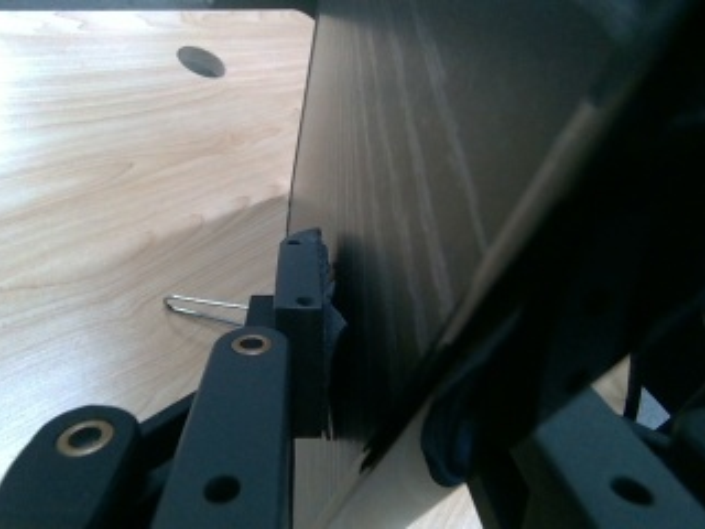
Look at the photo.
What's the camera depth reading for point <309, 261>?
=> Approx. 10.2 centimeters
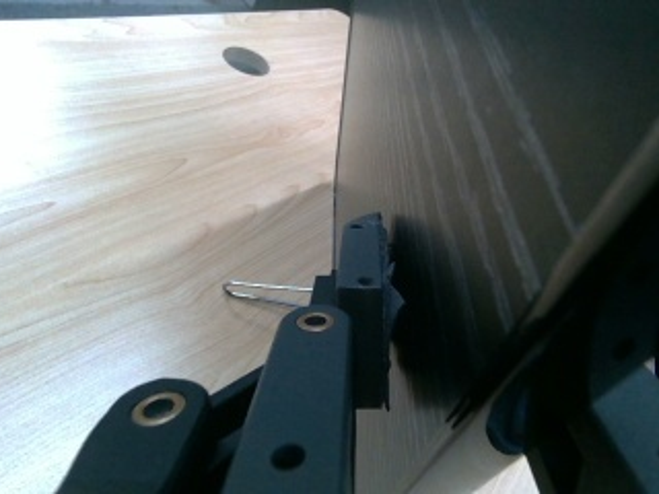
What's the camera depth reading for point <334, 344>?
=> Approx. 7.1 centimeters
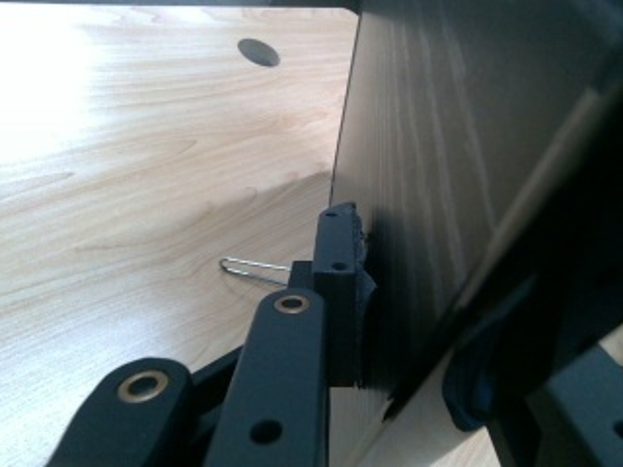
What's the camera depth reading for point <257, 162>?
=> Approx. 37.8 centimeters
